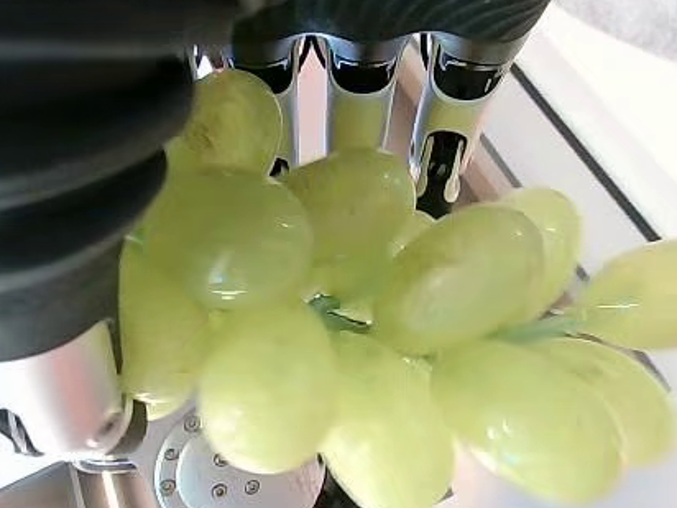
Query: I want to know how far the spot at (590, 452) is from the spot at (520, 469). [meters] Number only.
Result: 0.01
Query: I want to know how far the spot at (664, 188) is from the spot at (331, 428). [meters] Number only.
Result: 1.56
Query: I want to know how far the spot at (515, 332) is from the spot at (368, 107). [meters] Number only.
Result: 0.10
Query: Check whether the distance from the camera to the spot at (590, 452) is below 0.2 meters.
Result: yep
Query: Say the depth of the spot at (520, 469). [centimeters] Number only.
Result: 8
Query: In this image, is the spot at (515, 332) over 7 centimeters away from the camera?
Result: yep
